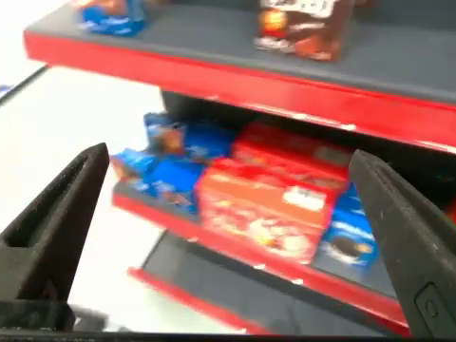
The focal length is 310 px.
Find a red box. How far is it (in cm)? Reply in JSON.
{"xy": [262, 207], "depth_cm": 54.5}
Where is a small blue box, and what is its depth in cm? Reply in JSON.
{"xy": [112, 17], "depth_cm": 40.5}
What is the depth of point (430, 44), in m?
0.33
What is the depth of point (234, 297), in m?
1.02
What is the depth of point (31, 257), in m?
0.07
